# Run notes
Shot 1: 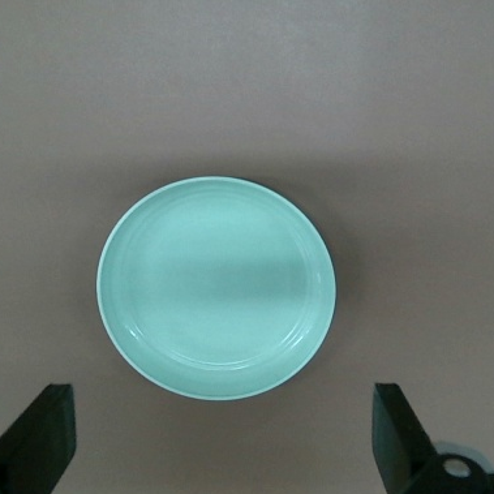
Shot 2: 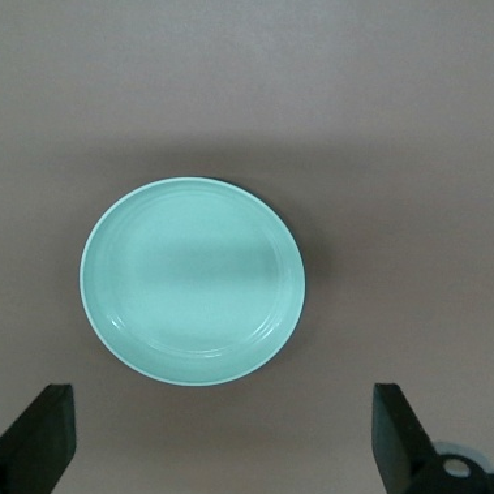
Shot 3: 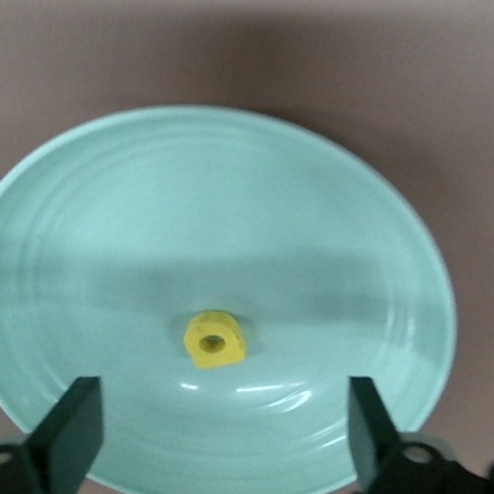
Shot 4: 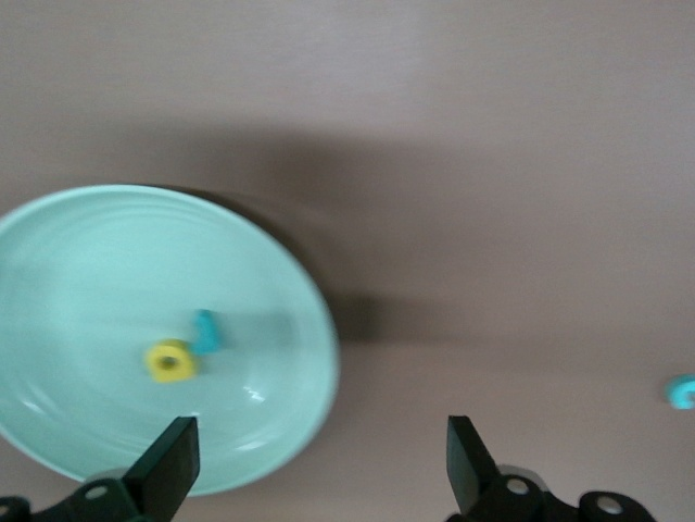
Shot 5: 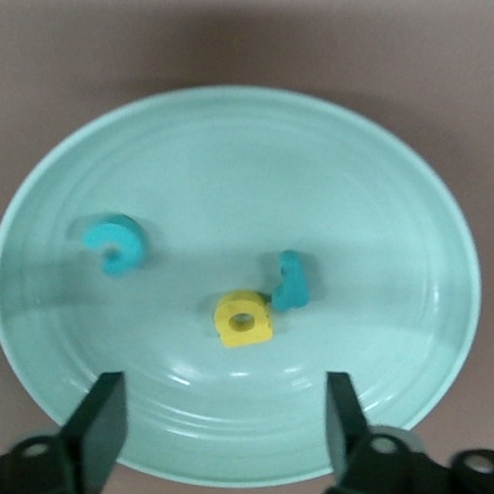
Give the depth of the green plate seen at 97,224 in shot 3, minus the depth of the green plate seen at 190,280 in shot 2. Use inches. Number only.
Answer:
-10.2
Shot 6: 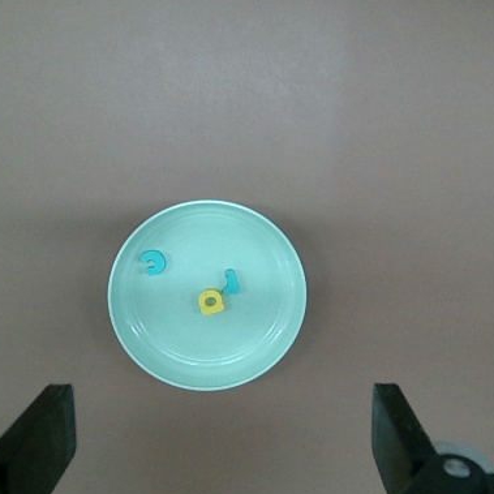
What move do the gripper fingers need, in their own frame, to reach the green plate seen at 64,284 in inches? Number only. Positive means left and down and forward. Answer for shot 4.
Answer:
[+5.8, -1.8, +2.7]
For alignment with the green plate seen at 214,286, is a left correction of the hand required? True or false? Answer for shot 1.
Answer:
True
